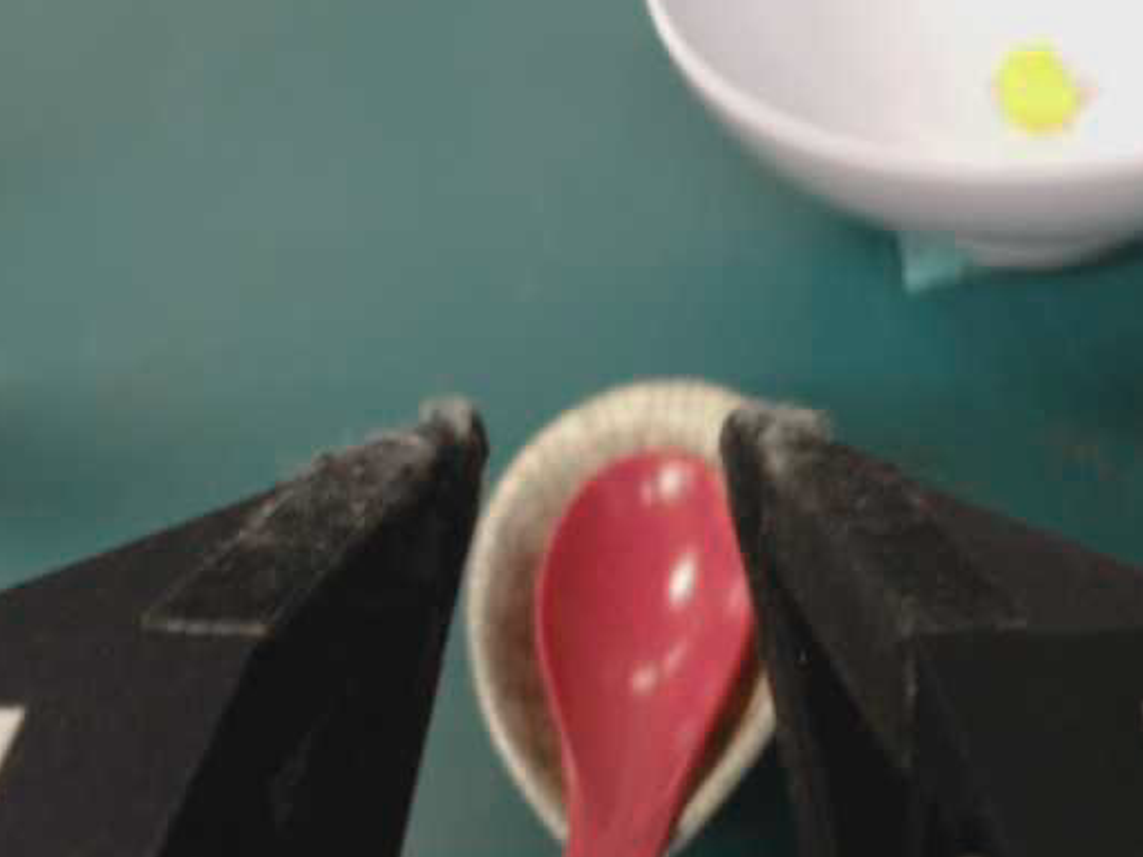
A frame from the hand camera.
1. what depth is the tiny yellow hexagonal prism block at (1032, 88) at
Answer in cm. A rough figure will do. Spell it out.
Thirty-one centimetres.
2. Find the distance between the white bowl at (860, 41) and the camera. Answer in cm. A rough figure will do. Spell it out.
Thirty-four centimetres.
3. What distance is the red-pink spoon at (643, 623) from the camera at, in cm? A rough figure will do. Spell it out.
Twenty-five centimetres.
